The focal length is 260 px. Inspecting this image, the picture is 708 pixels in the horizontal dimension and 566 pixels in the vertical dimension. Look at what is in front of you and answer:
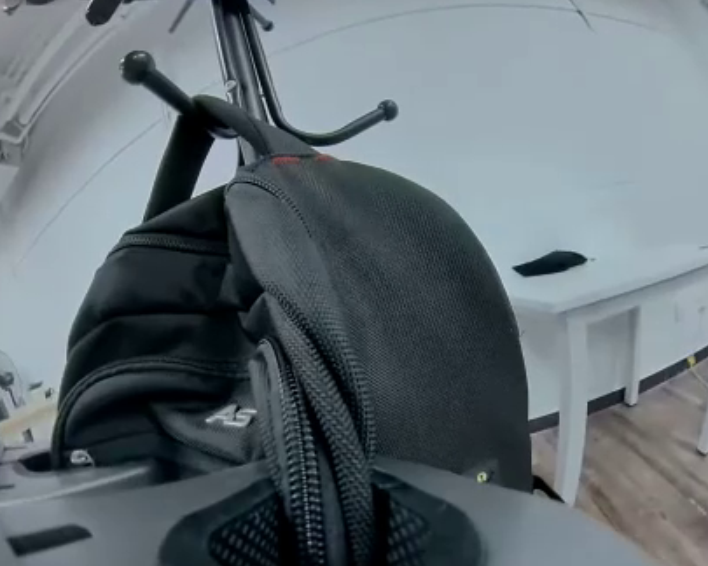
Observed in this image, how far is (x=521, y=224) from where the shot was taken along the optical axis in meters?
1.01

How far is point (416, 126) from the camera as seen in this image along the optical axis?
1.06m

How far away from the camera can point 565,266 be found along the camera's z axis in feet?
2.82

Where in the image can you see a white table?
[631,280]

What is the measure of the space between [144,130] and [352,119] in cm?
123.9

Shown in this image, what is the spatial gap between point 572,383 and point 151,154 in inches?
79.73

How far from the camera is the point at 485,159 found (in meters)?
1.03

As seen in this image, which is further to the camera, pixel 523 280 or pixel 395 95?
pixel 395 95

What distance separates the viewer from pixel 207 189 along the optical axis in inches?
46.19

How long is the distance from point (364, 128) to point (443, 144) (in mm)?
968

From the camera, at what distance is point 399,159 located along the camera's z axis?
1072 mm

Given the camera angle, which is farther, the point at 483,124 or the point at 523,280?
the point at 483,124

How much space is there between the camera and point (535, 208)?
100.1 cm

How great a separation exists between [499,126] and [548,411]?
126.2 cm

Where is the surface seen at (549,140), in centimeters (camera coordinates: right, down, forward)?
(85.4, -65.1, 98.6)

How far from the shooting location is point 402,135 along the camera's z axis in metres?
1.07

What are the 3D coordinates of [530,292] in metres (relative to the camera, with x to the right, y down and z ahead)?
(0.459, 0.012, 0.628)

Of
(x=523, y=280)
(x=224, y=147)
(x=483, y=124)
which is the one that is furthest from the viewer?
(x=224, y=147)
